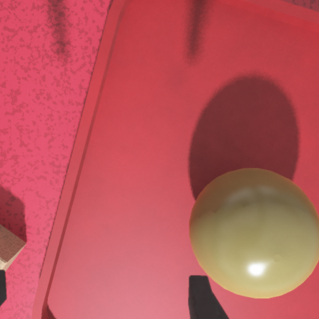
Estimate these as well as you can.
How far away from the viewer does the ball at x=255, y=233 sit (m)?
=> 0.131 meters
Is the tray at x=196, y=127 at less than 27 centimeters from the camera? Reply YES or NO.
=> YES
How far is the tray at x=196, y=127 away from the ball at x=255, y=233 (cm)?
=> 8.0 centimeters
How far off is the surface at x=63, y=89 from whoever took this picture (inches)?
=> 7.3 inches
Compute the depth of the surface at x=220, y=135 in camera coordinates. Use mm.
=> 190 millimeters
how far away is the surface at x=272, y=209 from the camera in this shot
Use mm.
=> 134 millimeters
